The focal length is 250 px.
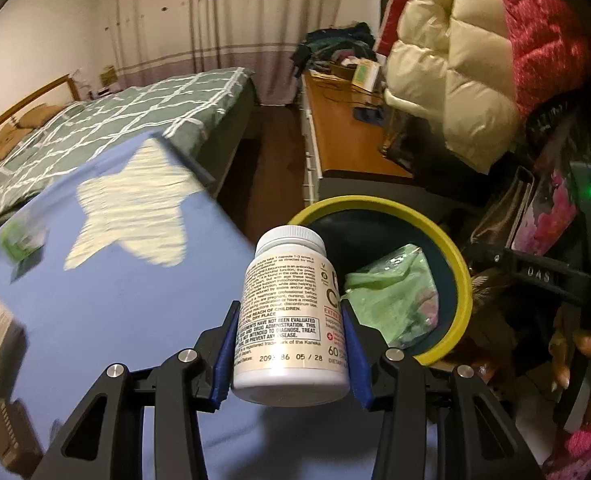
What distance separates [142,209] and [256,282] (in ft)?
0.658

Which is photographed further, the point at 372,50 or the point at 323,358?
the point at 372,50

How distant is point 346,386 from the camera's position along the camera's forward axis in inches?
3.12

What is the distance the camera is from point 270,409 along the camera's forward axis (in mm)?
122

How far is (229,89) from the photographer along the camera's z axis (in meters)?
1.292

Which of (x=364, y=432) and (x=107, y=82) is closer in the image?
(x=364, y=432)

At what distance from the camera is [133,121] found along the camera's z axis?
929mm

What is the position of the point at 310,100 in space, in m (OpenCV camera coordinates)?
(0.075, -0.675, 1.070)

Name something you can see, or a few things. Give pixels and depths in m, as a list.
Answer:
- blue desk [119,313]: 0.154 m
- white bottle [289,321]: 0.089 m
- bin [457,265]: 0.264 m

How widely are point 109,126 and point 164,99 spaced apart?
37.4 centimetres

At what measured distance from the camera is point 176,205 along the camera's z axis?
238 mm

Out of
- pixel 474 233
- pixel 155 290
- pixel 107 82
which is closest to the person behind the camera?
pixel 155 290

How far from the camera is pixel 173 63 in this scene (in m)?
2.120

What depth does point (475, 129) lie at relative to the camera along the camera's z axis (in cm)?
25.3

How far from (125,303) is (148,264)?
1.64 inches

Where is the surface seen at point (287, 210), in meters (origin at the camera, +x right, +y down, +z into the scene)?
(-0.049, -0.173, 1.452)

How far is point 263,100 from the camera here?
8.385 ft

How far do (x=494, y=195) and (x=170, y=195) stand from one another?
20.67 inches
